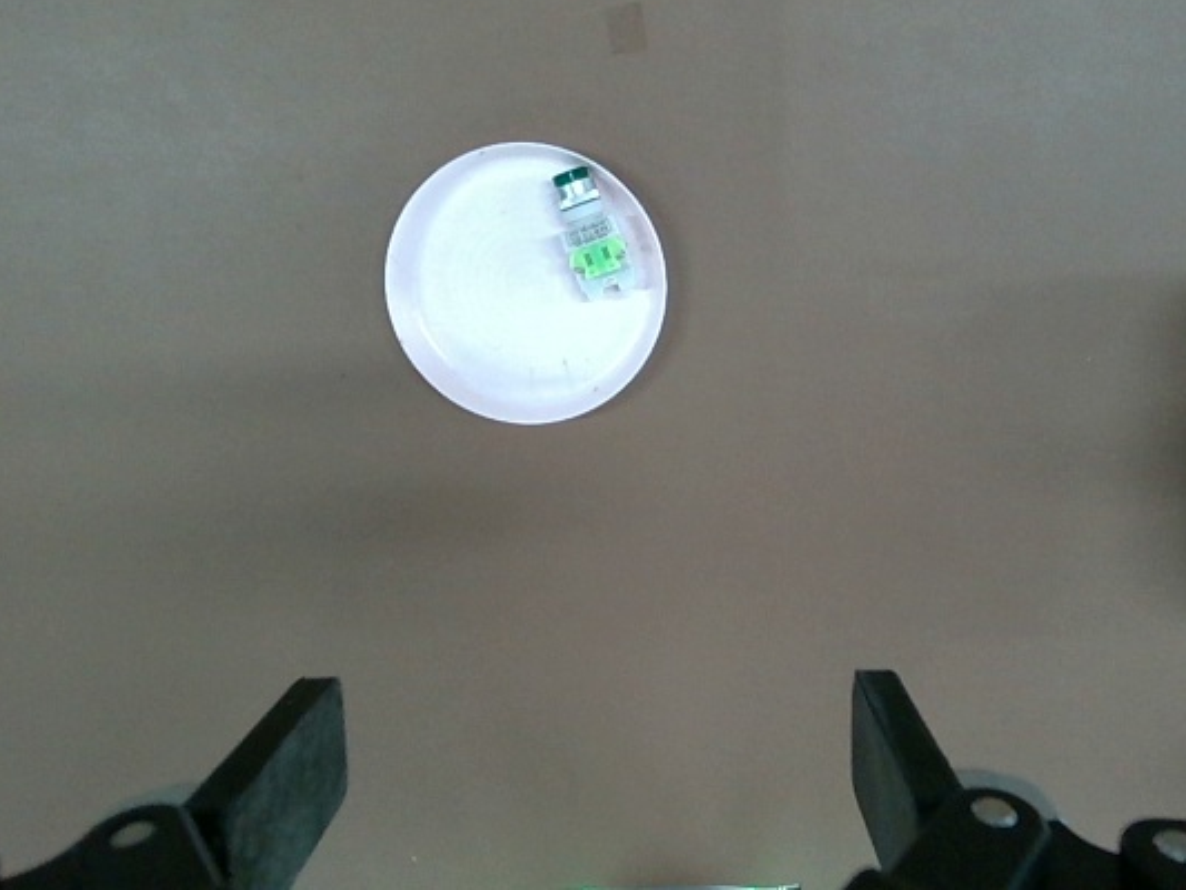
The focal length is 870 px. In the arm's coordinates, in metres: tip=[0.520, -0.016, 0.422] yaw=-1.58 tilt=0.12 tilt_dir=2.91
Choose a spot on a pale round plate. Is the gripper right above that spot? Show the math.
Pale round plate: at (490, 312)
Spot straight below the gripper: (660, 329)
Error right in the image: about -0.115 m
Error up in the image: about 0.012 m
Image right, in the arm's axes = (cos(yaw), sin(yaw)) = (cos(-1.58), sin(-1.58)) = (-0.009, -1.000)
Image up, in the arm's axes = (-sin(yaw), cos(yaw)) = (1.000, -0.009)
Move = error right * image right + error up * image up = -0.115 * (-0.009, -1.000) + 0.012 * (1.000, -0.009) = (0.013, 0.115) m
Target = tip + move = (0.520, -0.016) + (0.013, 0.115) = (0.533, 0.099) m
Distance to move = sqrt(0.013^2 + 0.115^2) = 0.116 m
Lined up (within 0.02 m)? 0.116 >= 0.02, so no
